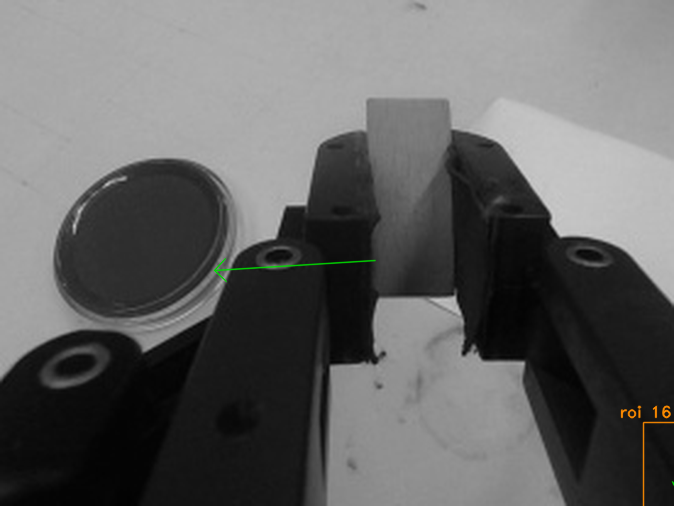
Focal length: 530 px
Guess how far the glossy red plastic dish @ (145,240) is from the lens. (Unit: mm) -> ~228 mm.
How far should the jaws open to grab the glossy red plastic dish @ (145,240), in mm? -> ~78 mm.
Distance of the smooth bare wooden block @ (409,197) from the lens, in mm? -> ~103 mm.
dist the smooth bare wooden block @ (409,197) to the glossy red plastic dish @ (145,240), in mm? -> ~165 mm.
